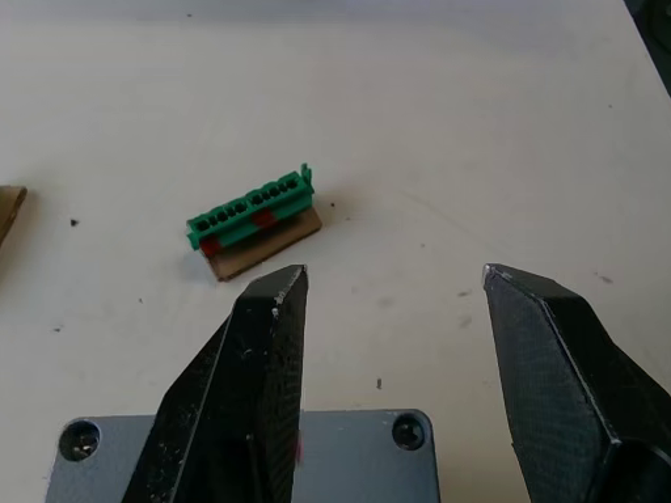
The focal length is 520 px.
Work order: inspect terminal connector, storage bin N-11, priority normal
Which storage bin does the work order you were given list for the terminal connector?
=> N-11
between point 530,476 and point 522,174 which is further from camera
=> Point 522,174
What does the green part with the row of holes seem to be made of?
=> plastic
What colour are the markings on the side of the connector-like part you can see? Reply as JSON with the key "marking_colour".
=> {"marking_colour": "red"}
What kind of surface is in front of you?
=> a pale, flat tabletop
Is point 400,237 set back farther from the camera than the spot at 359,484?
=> Yes
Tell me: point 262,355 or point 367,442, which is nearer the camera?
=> Point 262,355
